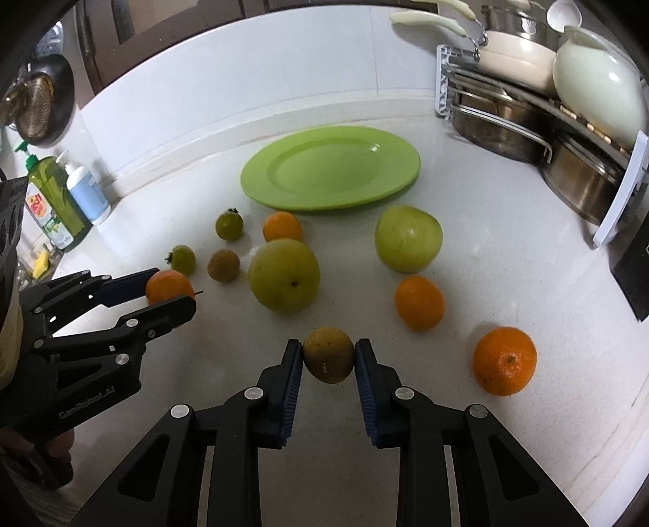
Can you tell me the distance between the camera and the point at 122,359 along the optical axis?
0.248ft

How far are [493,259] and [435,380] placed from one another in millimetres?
120

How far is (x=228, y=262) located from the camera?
0.189 metres

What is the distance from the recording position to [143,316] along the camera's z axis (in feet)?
0.351

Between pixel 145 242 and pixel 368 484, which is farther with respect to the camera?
pixel 145 242

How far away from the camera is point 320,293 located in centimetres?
18.3

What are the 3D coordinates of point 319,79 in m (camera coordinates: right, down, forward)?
(-0.016, -0.353, 0.337)

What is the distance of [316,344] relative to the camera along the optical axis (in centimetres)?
10.7

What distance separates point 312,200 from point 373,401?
19.7 centimetres

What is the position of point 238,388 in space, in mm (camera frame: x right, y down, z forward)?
(-58, 72, 144)

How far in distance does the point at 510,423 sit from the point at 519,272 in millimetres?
127

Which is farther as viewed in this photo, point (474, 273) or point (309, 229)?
point (309, 229)

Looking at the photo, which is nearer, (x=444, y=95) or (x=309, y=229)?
(x=309, y=229)

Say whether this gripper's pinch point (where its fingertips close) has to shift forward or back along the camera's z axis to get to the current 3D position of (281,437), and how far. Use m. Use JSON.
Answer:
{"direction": "back", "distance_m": 0.068}

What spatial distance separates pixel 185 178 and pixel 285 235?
12.07 inches

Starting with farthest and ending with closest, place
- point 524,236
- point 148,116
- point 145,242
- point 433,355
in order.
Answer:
point 148,116 > point 145,242 > point 524,236 > point 433,355

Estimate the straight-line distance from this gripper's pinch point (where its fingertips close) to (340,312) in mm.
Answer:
45

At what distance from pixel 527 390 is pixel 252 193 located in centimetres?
30.0

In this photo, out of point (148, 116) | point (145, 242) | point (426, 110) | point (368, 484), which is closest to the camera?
point (368, 484)

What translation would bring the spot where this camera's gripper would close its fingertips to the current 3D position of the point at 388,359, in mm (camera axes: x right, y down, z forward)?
(36, 13, 17)

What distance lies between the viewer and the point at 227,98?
0.329m

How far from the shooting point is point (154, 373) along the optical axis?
0.154 metres

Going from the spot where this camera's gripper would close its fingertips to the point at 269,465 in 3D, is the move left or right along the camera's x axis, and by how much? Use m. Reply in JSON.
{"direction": "left", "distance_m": 0.035}

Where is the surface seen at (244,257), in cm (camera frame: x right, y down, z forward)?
(-7.5, -1.9, 21.5)

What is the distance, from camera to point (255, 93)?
335mm

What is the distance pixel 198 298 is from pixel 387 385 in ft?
0.576

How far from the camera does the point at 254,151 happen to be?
369mm
